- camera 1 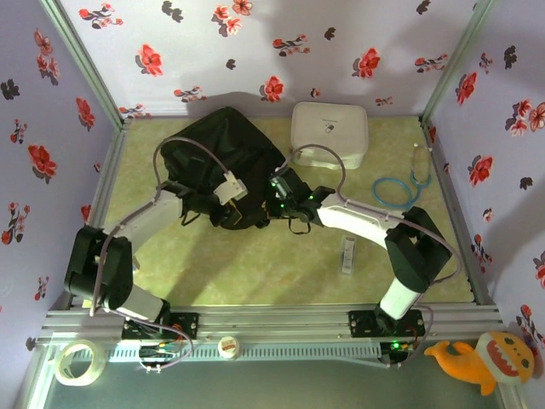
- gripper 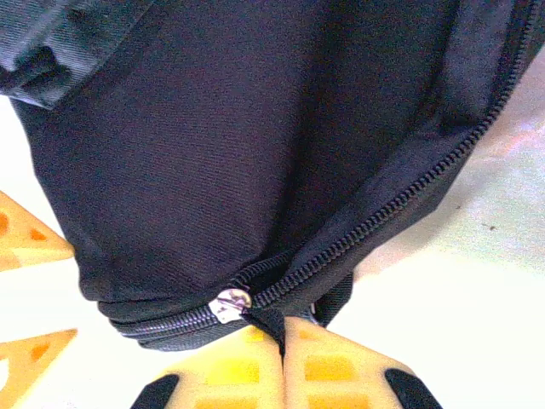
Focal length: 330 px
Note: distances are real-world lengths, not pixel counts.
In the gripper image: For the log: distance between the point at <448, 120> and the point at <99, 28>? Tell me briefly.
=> Roughly 0.193 meters.
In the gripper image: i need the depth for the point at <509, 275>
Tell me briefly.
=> 0.150 meters from the camera.
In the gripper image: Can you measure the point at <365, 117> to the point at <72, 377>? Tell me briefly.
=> Somewhere around 0.288 meters.
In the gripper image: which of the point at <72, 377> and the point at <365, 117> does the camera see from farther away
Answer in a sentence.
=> I'd go with the point at <72, 377>.
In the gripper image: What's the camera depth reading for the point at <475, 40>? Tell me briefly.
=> Approximately 0.141 meters.
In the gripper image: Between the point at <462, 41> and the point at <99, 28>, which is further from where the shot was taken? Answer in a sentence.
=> That would be the point at <99, 28>.
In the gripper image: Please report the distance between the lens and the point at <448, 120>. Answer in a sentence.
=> It's roughly 0.146 meters from the lens.
